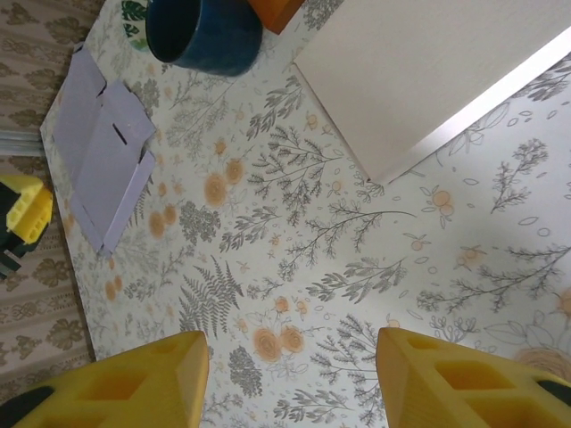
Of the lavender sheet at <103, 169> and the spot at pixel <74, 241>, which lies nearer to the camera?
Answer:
The lavender sheet at <103, 169>.
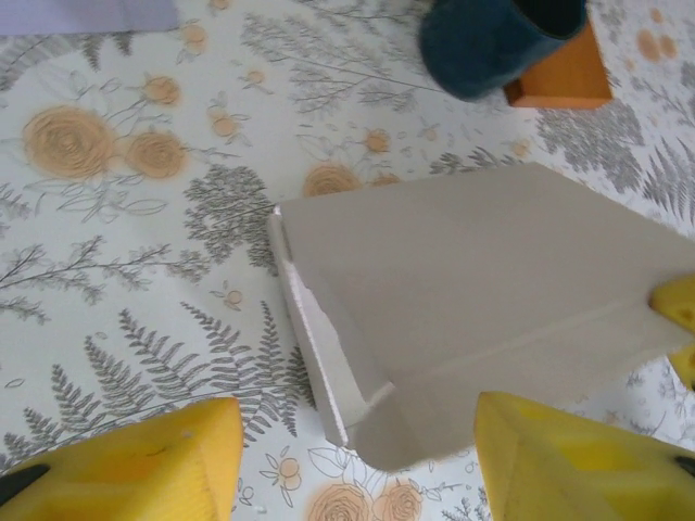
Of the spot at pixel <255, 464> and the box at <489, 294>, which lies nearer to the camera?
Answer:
The box at <489, 294>.
